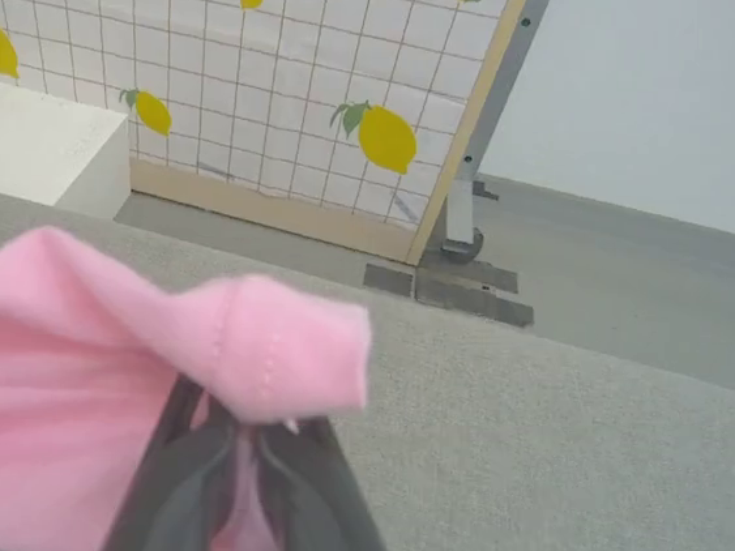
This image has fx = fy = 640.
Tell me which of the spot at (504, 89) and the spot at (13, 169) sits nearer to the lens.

the spot at (13, 169)

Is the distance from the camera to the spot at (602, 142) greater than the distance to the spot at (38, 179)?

yes

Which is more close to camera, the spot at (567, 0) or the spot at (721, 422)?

the spot at (721, 422)

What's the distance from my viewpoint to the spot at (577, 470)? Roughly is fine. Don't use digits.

thirty-seven centimetres

